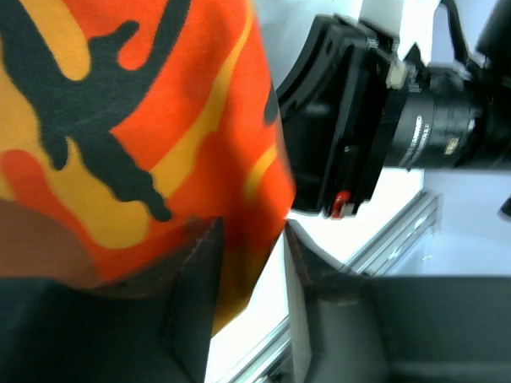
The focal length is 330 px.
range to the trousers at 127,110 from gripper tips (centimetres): 7
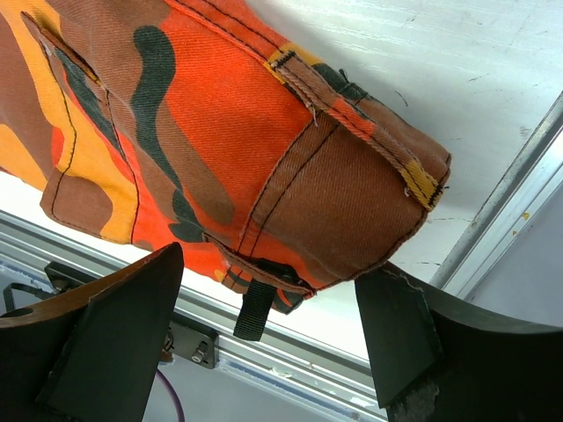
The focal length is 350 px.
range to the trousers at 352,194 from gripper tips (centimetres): 6
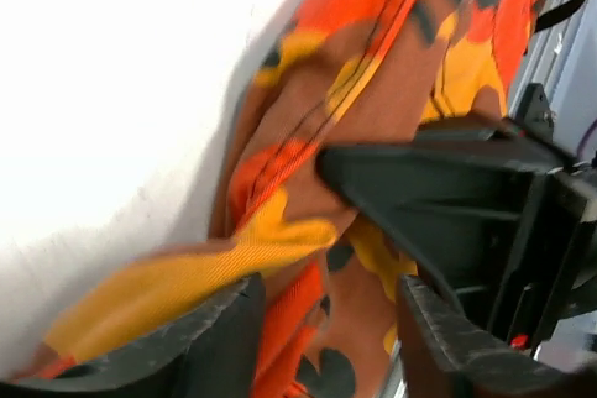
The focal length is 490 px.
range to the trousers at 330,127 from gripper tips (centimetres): 6
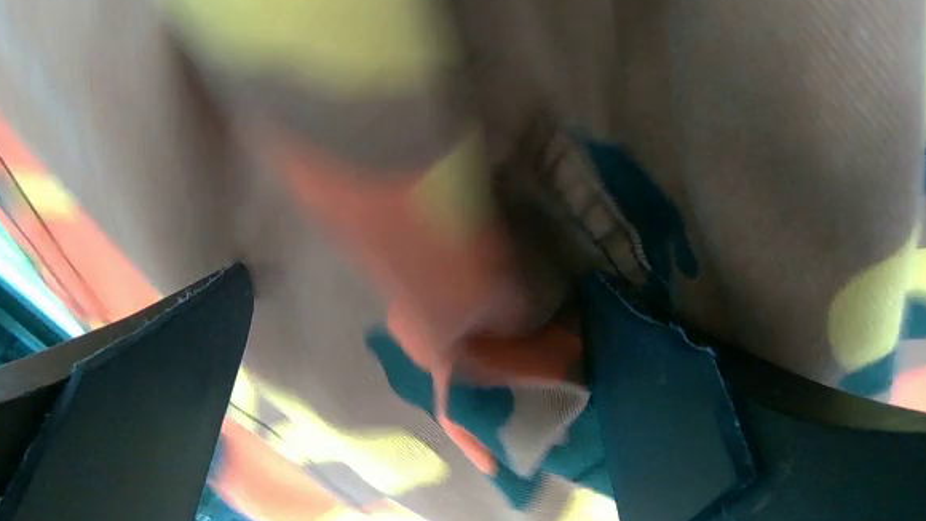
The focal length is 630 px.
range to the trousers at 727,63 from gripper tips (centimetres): 9
